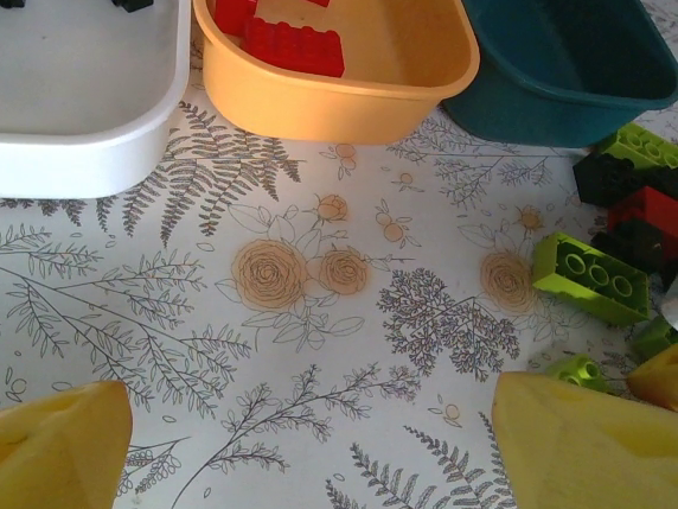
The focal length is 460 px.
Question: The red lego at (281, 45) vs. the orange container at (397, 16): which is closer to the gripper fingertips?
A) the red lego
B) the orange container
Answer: A) the red lego

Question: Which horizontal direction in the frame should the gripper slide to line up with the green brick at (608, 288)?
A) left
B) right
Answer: B) right

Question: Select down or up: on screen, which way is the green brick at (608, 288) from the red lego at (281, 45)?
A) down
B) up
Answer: A) down

